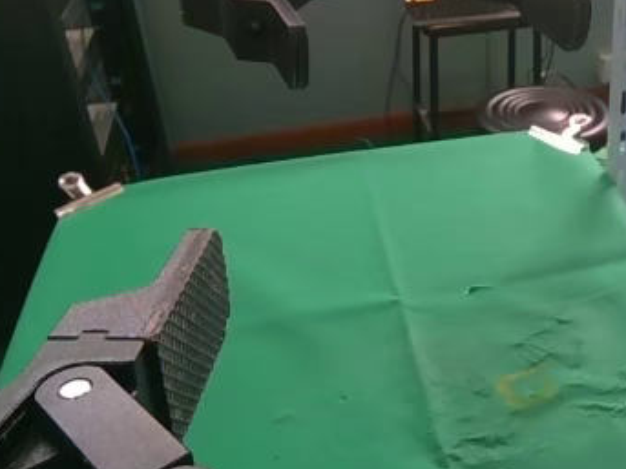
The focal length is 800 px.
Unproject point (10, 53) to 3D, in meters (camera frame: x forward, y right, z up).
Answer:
(1.676, -0.593, 0.362)

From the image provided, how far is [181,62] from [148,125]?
0.230 metres

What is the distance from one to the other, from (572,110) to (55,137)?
3.855 ft

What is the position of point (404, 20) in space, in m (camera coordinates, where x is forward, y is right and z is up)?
(2.391, 0.282, 0.650)

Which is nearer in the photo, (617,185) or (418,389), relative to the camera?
(418,389)

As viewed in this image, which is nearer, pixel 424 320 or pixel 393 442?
pixel 393 442

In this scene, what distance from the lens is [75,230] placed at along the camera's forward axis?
870 millimetres

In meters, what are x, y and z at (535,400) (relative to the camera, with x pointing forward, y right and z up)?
(0.582, 0.167, -0.125)

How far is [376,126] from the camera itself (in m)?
2.577

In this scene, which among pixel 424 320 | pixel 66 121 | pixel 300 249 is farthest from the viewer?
pixel 66 121

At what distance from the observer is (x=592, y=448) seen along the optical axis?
1.767 feet

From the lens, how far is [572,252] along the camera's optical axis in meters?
0.715

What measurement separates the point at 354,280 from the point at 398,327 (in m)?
0.080

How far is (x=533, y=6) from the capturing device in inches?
11.57

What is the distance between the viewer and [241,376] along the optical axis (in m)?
0.653

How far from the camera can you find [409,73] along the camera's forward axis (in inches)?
97.75

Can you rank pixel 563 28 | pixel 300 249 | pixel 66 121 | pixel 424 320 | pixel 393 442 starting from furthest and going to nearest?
pixel 66 121
pixel 300 249
pixel 424 320
pixel 393 442
pixel 563 28

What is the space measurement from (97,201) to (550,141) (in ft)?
1.675

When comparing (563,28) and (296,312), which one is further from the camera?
(296,312)

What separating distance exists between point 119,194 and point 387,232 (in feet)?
1.046

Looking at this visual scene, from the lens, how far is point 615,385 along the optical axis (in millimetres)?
580

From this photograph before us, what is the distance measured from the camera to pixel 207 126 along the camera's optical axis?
99.66 inches

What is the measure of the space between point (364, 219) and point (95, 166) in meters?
1.136
